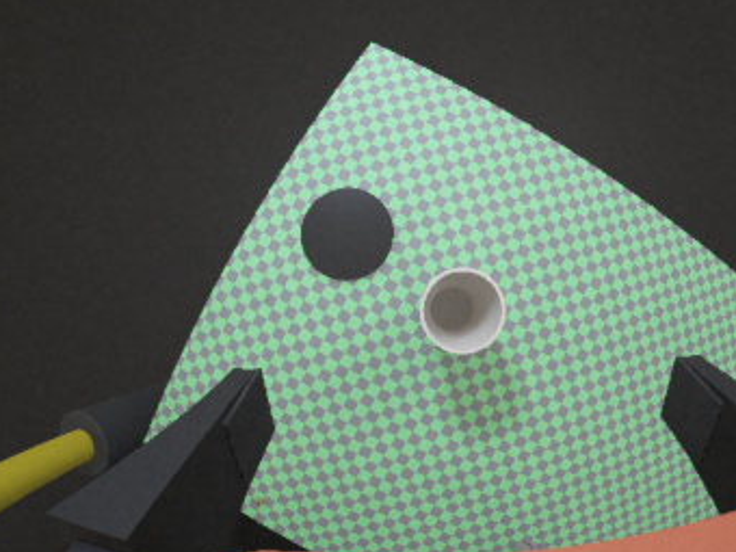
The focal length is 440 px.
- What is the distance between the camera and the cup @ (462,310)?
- Approximately 459 mm.
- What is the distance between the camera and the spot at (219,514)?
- Approximately 72 mm.
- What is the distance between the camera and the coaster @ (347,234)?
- Approximately 474 mm.
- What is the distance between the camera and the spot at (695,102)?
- Approximately 1035 mm.
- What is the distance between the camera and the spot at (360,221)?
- Approximately 474 mm.
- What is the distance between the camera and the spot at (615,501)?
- Approximately 433 mm.
